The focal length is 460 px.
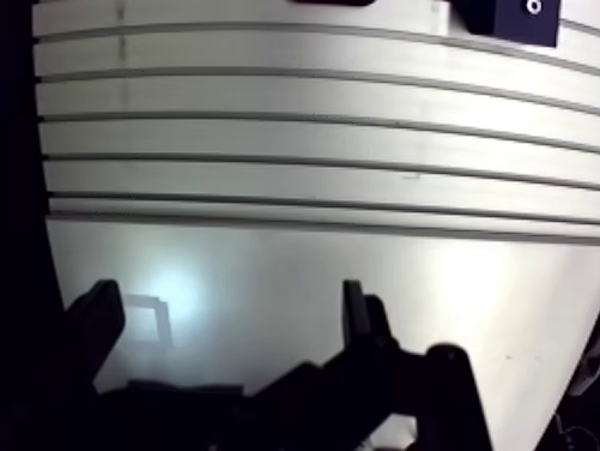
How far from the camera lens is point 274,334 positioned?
1.977 ft

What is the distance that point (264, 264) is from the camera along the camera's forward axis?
22.10 inches

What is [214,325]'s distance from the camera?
59.8 centimetres

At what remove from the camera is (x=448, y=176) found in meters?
0.521

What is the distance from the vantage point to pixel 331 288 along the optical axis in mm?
572

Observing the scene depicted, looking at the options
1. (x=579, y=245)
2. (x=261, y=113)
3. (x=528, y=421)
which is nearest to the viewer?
(x=261, y=113)

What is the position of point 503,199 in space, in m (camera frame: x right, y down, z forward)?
(0.252, -0.033, 0.530)

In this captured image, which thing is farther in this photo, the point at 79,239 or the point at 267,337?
the point at 267,337

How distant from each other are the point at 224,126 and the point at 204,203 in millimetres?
96

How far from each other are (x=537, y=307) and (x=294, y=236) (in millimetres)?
361

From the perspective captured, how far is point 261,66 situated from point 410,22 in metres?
0.168

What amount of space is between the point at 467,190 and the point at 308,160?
0.194 metres

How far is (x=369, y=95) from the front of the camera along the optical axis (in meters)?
0.486

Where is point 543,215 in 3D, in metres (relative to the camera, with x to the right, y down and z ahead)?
(0.316, -0.015, 0.539)

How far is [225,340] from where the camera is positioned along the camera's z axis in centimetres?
60.8

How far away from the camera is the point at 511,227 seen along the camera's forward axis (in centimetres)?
54.6

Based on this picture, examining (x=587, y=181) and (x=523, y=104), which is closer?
(x=523, y=104)

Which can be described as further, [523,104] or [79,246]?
[79,246]

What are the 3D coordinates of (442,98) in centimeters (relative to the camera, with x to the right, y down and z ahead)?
(15.9, -14.3, 48.4)

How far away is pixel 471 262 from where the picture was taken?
557 mm

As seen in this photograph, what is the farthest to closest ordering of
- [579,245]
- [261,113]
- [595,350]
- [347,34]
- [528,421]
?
[528,421] → [595,350] → [579,245] → [261,113] → [347,34]

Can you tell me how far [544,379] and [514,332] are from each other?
13.2 centimetres

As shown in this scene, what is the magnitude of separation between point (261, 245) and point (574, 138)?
41.5 cm
